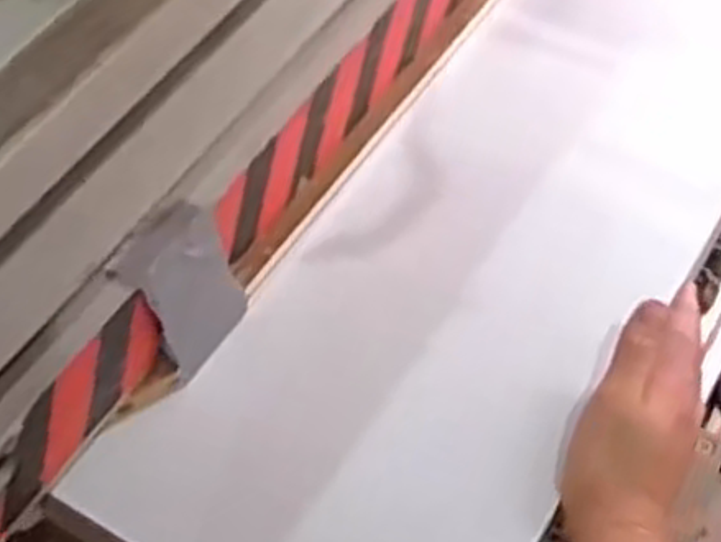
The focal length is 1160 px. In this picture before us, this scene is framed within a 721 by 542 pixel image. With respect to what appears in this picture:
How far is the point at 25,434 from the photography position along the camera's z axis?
48.9 cm

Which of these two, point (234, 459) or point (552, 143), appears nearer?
point (234, 459)

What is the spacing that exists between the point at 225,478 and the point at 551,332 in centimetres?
18.1

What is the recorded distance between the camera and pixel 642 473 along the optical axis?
0.521m

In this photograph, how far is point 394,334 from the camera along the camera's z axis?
23.40 inches

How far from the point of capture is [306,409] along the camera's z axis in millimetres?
563

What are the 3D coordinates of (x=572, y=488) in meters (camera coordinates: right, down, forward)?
(0.096, 0.098, 0.524)

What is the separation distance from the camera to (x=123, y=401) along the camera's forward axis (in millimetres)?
547

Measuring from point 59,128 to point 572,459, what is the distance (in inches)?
10.64

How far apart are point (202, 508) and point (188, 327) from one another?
86 mm

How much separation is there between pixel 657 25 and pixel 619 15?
24mm

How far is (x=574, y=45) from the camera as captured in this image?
2.295ft

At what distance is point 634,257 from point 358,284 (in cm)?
14.8

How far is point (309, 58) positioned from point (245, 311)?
13.1 centimetres

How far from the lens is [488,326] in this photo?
60.1 cm

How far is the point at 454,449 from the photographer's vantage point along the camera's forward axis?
55.5 cm

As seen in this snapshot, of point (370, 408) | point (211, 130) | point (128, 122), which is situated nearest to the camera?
point (128, 122)

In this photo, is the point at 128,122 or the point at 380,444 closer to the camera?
the point at 128,122

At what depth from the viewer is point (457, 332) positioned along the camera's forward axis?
1.960 feet

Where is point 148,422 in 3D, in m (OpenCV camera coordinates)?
(-0.100, 0.072, 0.555)

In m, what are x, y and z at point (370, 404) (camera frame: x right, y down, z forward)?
(0.005, 0.065, 0.569)

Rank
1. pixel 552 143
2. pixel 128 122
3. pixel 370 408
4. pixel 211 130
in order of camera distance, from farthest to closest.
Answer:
1. pixel 552 143
2. pixel 370 408
3. pixel 211 130
4. pixel 128 122
